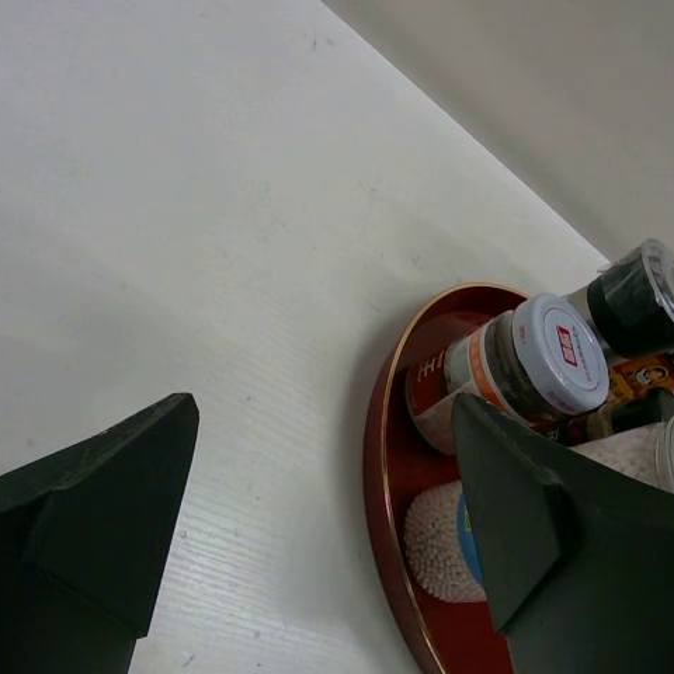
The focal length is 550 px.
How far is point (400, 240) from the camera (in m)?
0.390
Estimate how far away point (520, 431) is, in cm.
11.1
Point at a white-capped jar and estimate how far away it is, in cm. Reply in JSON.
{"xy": [441, 555], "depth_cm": 25.9}
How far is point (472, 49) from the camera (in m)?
0.496
